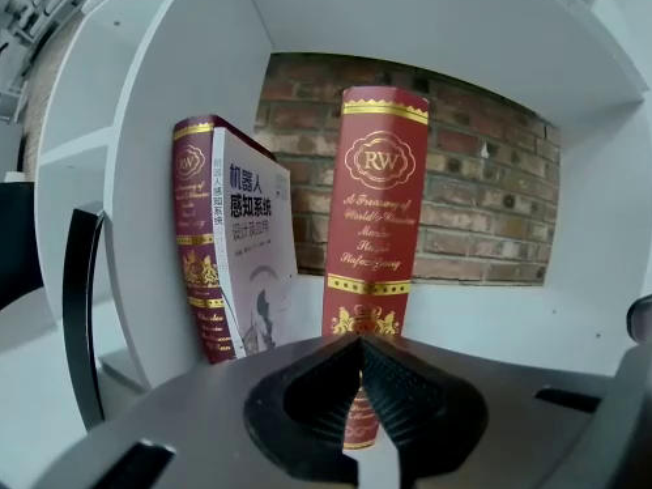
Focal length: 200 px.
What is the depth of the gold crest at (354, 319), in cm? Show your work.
Real span ~ 4.0 cm
Edge pixels: (332, 318), (395, 321)
Span in pixels = sqrt((395 - 332)**2 + (321 - 318)**2) = 63 px
Depth = focal length * real span / span in pixels = 200 * 4.0 / 63 = 12.7 cm
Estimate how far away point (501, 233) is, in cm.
43.2
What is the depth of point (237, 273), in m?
0.155
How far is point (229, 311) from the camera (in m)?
0.144
